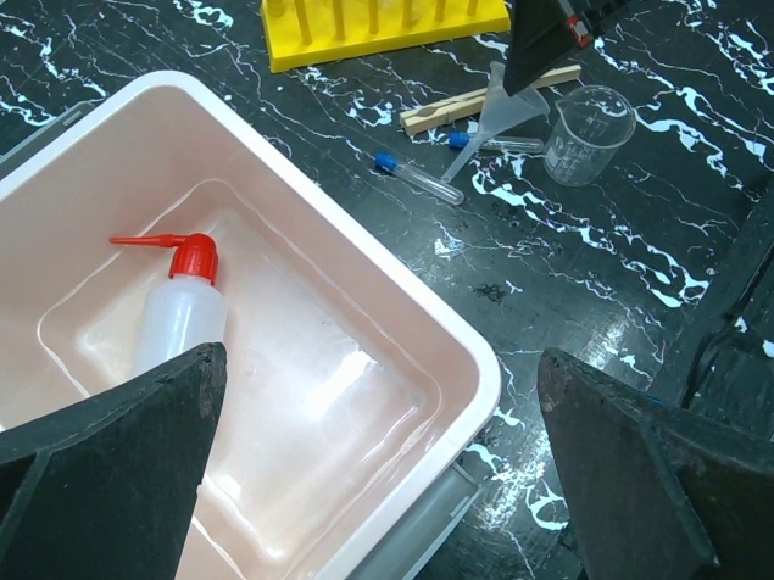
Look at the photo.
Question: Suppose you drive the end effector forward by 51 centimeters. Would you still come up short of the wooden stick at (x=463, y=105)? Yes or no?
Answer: No

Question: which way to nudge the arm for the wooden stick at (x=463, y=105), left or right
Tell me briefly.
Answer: Should be right.

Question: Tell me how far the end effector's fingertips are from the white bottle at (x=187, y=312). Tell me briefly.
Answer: 27.1 centimeters.

